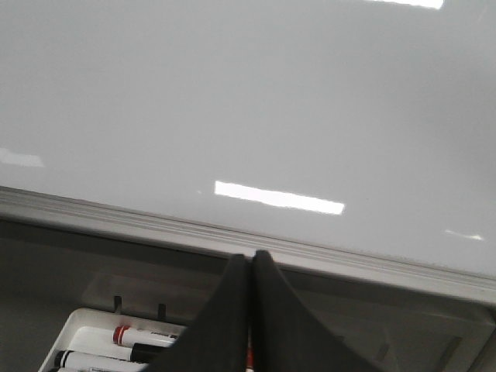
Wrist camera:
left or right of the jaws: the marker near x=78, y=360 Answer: Left.
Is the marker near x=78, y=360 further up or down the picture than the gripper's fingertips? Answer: Down.
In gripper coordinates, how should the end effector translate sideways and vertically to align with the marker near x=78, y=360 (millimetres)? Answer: 141 millimetres to the left, then 182 millimetres down.
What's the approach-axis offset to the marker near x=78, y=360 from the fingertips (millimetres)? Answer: 147 millimetres.
